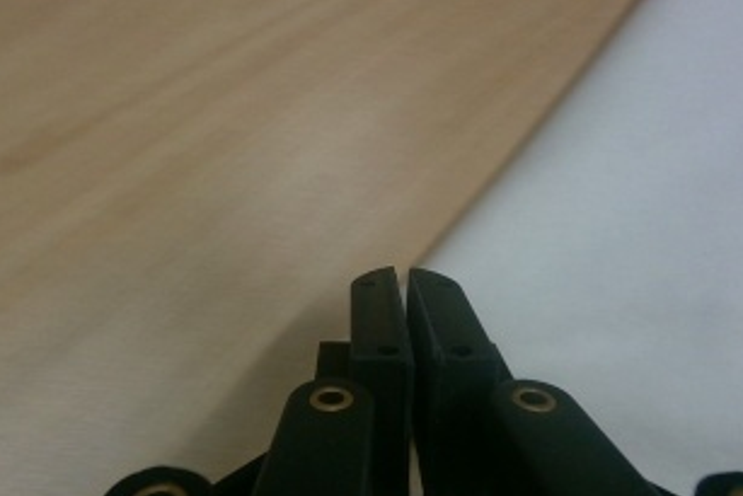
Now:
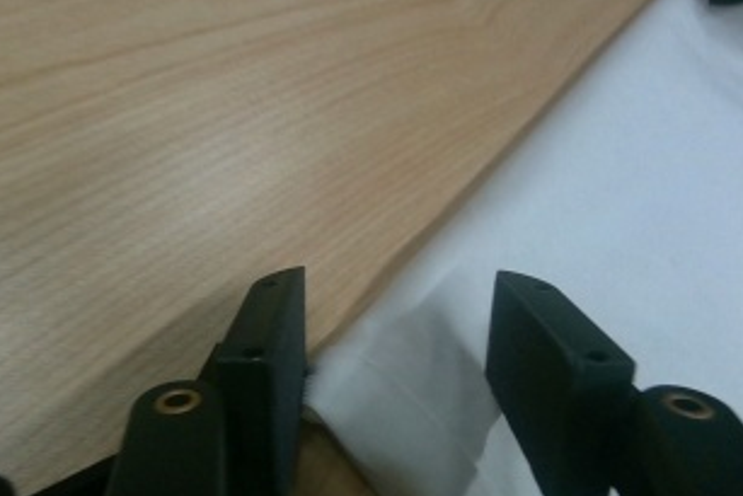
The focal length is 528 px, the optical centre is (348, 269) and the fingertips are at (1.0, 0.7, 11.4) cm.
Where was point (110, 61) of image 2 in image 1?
[154, 94]
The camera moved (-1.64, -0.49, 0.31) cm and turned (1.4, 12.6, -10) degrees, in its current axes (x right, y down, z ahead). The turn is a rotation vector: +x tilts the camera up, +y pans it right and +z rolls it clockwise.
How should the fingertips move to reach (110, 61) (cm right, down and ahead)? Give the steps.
In image 1: (154, 94)
Lens distortion: small
With the camera's turn undone = (154, 94) rotated by (-1.4, -12.6, 10) degrees = (49, 46)
Parallax in x = 49 - 110 = -61 px
Pixels from centre = 49 - 348 = -299 px
Depth = (focal length × move right - pixels from centre × move ahead) / parallax = (528 × (-1.64) - (-299) × 0.31) / (-61) = (-865.92 - (-92.69)) / (-61) = -773.23 / (-61) = 12.7 cm
Right of the camera = (x - centre x) × depth / focal length = (110 - 348) × 12.7 / 528 = -5.7 cm
Down from the camera = (y - centre y) × depth / focal length = (61 - 269) × 12.7 / 528 = -5.0 cm
From the fingertips = (right, down, depth) - fingertips = (-5.7, -5.0, 12.7) - (1.0, 0.7, 11.4) = (-6.7, -5.7, 1.3) cm
Between the fingers? no
